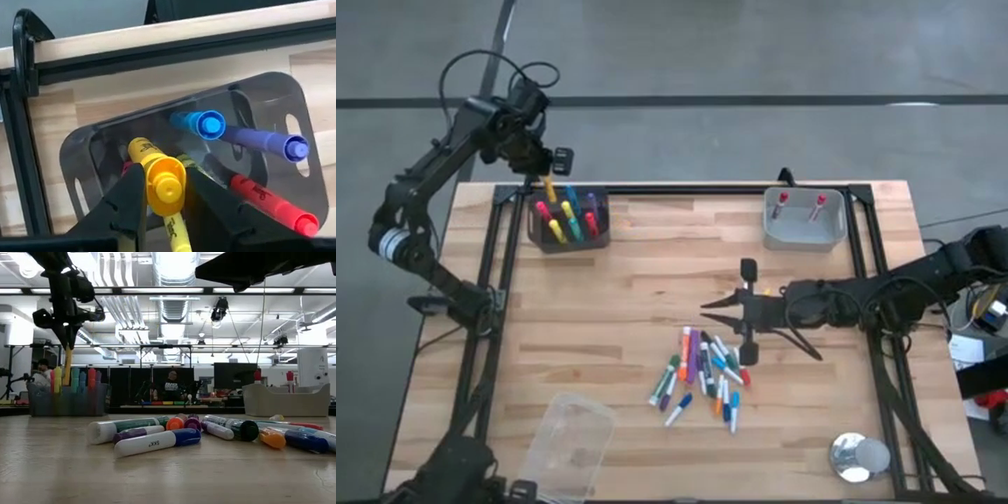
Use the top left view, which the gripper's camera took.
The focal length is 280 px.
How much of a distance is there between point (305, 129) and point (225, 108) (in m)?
0.088

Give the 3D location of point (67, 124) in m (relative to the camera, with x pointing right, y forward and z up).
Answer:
(-0.104, 0.286, 0.001)

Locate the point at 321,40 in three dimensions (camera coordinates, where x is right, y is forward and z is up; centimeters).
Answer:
(16.1, 31.4, 9.0)

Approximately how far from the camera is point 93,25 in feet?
3.519

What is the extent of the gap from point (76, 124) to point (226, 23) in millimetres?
186

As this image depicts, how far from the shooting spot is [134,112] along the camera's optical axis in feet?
0.961

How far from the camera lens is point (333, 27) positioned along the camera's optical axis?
0.304 m

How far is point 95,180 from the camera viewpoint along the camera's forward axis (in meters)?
0.292

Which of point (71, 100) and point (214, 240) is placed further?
point (71, 100)

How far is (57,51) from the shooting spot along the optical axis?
278mm

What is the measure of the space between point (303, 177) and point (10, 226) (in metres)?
0.291

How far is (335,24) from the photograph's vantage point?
303 millimetres

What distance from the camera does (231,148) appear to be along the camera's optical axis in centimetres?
31.1

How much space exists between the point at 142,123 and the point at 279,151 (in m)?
0.143

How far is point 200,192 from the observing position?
0.084m

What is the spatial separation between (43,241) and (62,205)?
28.2cm

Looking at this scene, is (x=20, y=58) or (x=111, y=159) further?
(x=111, y=159)

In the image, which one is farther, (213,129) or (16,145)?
(16,145)

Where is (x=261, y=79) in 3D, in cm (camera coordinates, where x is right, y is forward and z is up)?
(7.6, 23.9, 3.8)

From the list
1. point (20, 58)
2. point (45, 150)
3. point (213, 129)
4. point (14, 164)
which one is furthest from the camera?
point (45, 150)

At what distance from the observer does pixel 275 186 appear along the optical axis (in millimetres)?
320

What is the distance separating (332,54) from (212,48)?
0.452 ft

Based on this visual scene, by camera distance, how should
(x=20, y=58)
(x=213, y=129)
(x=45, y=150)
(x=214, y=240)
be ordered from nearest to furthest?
(x=214, y=240) < (x=213, y=129) < (x=20, y=58) < (x=45, y=150)
